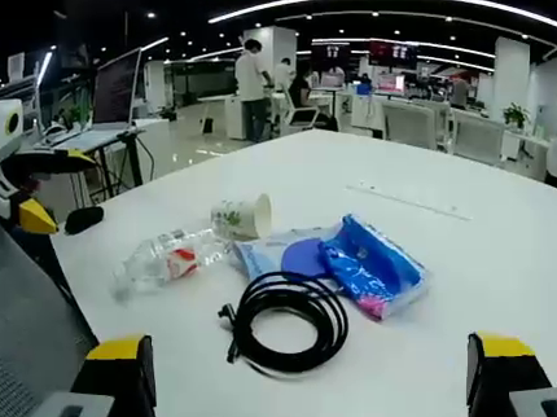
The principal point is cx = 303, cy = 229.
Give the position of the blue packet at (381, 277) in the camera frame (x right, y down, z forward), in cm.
(9.0, 6.7, 31.9)

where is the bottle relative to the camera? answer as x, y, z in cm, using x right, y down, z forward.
(-17.6, 4.3, 32.0)

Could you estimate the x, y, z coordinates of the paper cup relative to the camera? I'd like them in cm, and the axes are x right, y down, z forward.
(-10.4, -0.4, 40.3)

